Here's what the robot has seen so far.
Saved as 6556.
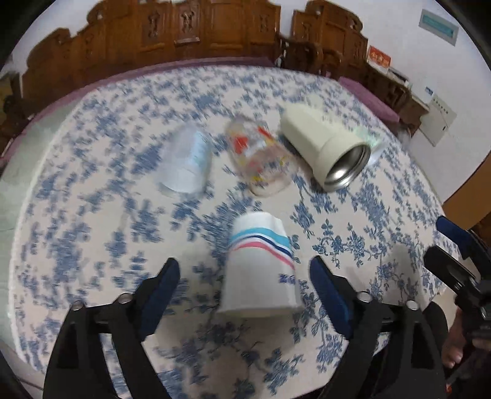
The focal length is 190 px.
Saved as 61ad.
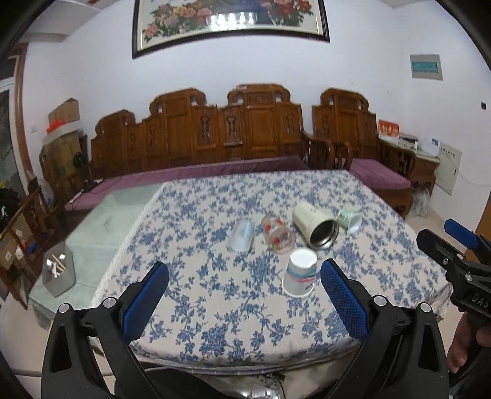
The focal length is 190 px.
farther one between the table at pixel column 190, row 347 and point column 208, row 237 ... point column 208, row 237
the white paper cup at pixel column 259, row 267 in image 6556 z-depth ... 5 in
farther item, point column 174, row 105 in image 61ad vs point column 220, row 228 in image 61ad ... point column 174, row 105 in image 61ad
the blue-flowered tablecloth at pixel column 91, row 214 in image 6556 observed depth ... 8 in
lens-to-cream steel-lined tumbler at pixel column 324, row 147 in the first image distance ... 8 in
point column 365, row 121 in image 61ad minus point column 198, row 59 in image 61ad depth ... 7 in
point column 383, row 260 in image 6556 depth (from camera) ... 8 in
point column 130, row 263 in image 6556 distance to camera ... 7 in
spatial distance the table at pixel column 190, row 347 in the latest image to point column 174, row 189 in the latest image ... 28 in
